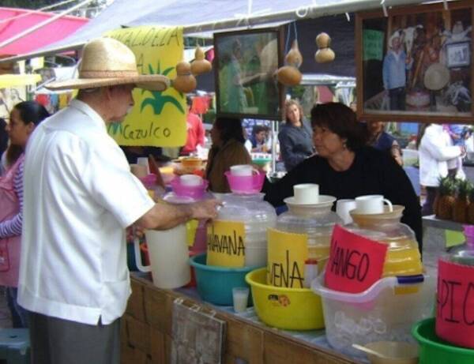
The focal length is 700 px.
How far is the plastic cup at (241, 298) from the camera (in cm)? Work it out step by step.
Edge pixels: (240, 287), (240, 312)
True span ≈ 8.2 cm
Span in pixels = 312 - 287 = 25 px
Depth = focal length * true span / span in pixels = 700 * 8.2 / 25 = 229.6 cm
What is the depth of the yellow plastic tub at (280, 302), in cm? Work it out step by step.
Edge pixels: (245, 280), (323, 317)
True span ≈ 25.1 cm
Span in pixels = sqrt((323 - 245)^2 + (317 - 280)^2) = 86 px
Depth = focal length * true span / span in pixels = 700 * 25.1 / 86 = 204.3 cm
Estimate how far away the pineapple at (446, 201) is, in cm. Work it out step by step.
Edge pixels: (448, 177), (442, 219)
True span ≈ 34.2 cm
Span in pixels = sqrt((448 - 442)^2 + (219 - 177)^2) = 42 px
Depth = focal length * true span / span in pixels = 700 * 34.2 / 42 = 570.0 cm
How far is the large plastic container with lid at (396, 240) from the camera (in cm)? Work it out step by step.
Edge pixels: (350, 211), (423, 272)
True span ≈ 25.3 cm
Span in pixels = sqrt((423 - 350)^2 + (272 - 211)^2) = 95 px
Depth = focal length * true span / span in pixels = 700 * 25.3 / 95 = 186.4 cm
